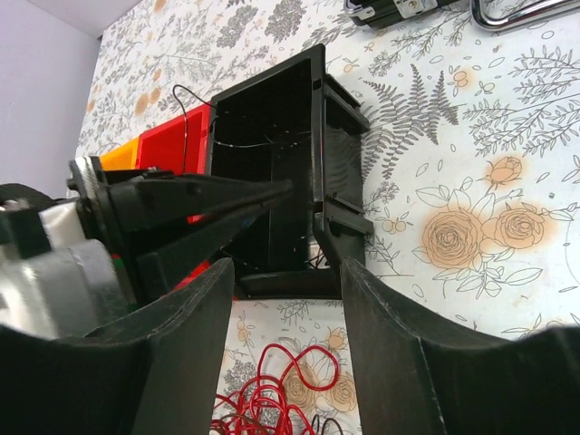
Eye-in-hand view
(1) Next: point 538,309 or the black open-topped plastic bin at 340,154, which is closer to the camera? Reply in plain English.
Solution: It looks like point 538,309 is nearer.
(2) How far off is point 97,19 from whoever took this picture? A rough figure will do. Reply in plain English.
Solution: Close to 75 cm.
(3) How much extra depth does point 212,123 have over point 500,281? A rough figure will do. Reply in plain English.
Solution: 9 cm more distance.
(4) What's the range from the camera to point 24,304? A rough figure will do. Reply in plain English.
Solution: 10 cm.
